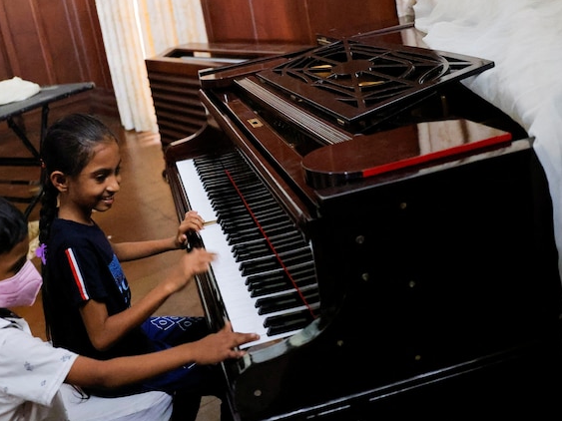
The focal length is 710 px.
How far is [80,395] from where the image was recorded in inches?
71.6

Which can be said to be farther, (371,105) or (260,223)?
(260,223)

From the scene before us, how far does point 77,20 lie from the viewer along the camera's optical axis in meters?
8.55

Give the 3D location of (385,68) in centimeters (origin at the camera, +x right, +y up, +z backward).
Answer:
(27, 37, -182)

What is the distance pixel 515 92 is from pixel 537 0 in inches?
20.0

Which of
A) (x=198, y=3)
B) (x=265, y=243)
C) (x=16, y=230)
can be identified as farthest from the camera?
(x=198, y=3)

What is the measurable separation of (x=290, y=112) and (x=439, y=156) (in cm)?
59

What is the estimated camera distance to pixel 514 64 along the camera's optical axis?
4.74ft

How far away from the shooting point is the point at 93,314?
1.66m

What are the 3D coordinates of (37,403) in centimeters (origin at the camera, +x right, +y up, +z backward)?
(-52, -41, -151)

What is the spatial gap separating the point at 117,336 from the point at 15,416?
0.27 metres

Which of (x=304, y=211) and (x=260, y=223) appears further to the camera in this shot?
(x=260, y=223)

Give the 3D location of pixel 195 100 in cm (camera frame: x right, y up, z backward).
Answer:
(-50, 65, -414)

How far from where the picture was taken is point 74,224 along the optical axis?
177cm

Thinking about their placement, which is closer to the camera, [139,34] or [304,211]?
[304,211]

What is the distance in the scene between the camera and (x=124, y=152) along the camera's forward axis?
6.82 m

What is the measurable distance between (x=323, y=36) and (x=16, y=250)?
1.43 m

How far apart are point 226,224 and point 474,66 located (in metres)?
0.78

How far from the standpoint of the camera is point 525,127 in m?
1.29

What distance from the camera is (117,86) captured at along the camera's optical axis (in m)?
7.70

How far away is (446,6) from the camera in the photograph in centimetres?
211

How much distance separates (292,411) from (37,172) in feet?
19.8

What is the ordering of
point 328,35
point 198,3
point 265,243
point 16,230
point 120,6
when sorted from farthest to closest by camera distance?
point 120,6
point 198,3
point 328,35
point 265,243
point 16,230
